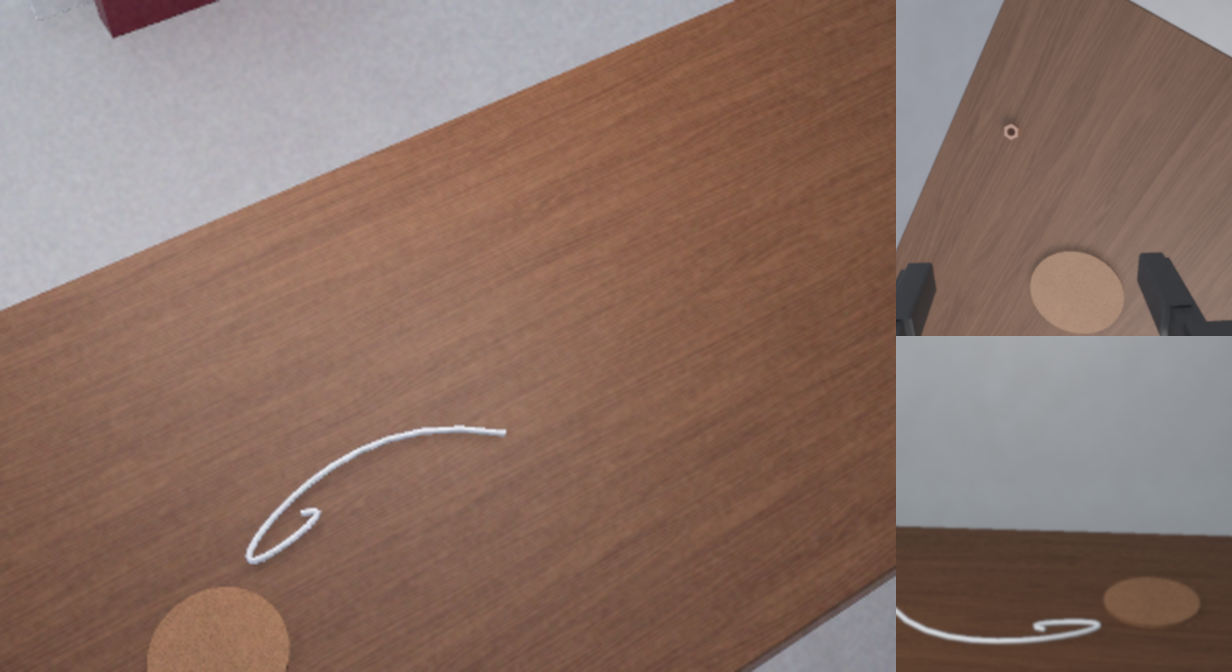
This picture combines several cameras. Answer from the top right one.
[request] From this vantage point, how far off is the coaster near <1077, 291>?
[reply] 0.378 m.
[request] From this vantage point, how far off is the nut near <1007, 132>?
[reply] 0.342 m.
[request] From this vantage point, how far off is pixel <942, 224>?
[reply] 0.390 m.
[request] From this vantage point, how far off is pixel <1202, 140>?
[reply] 0.317 m.
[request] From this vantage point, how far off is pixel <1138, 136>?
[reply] 0.326 m.
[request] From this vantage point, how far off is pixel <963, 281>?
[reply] 0.407 m.
